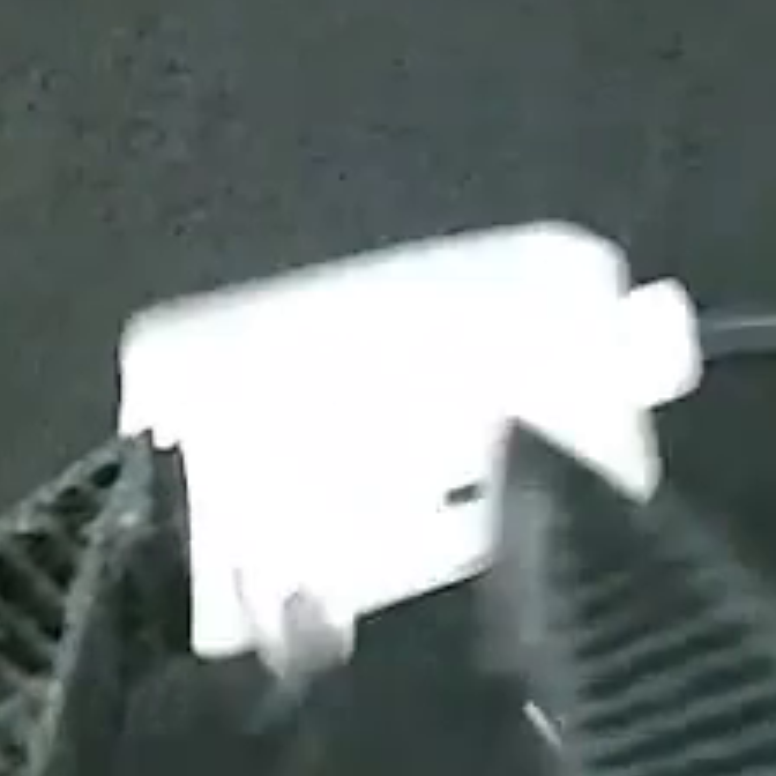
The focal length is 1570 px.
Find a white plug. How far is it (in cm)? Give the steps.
Location: (386, 372)
Edges: (187, 498), (696, 337)
Apparent size = √((696 - 187)² + (498 - 337)²) = 534 px
Real size ≈ 4.7 cm
Depth = focal length · real size / apparent size = 1570 · 4.7 / 534 = 13.8 cm
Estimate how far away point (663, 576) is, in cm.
10.9
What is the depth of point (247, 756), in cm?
18.7
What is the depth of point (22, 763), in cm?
9.3
